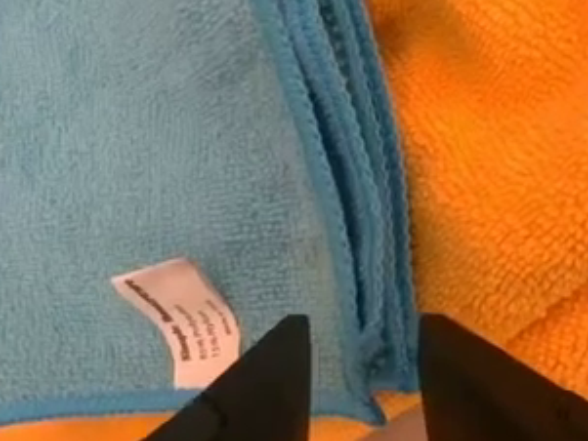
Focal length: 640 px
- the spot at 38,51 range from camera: 17.0 cm.
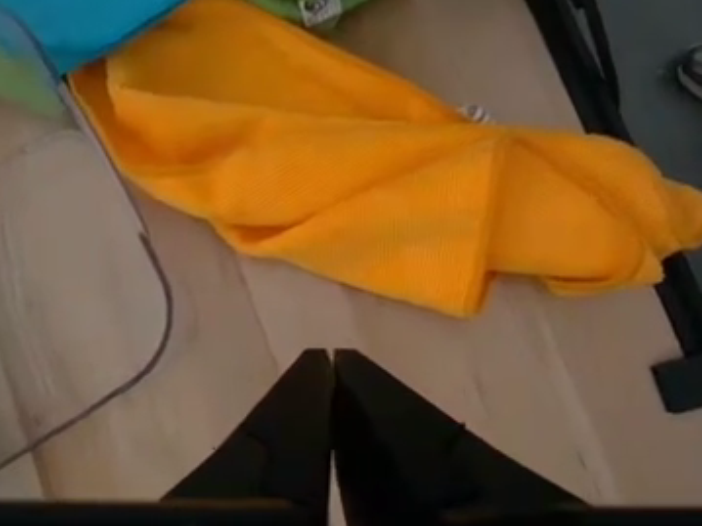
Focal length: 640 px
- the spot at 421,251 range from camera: 30.2 cm.
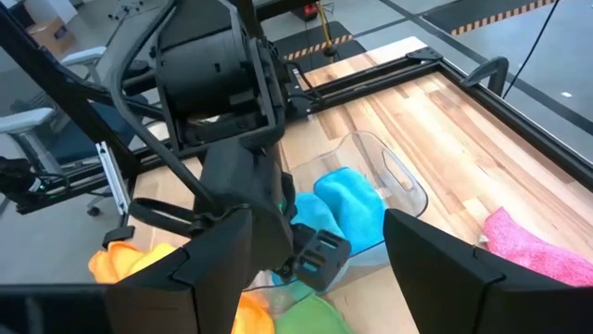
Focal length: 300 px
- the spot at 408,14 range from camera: 272.1 cm.
